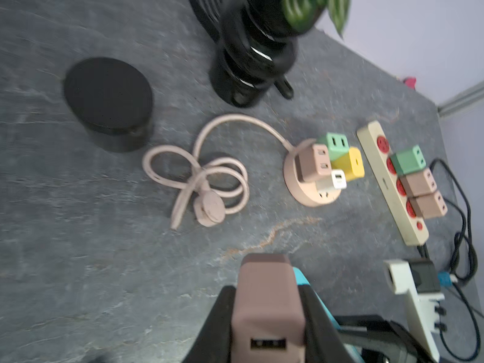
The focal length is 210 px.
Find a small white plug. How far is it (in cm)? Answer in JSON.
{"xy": [333, 182], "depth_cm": 28.6}
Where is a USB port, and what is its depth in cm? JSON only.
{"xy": [258, 343], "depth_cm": 6.7}
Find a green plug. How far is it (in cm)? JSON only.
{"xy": [409, 161], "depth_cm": 38.9}
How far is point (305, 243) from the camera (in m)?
0.316
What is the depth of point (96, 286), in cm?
19.8
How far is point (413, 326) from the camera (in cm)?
21.6
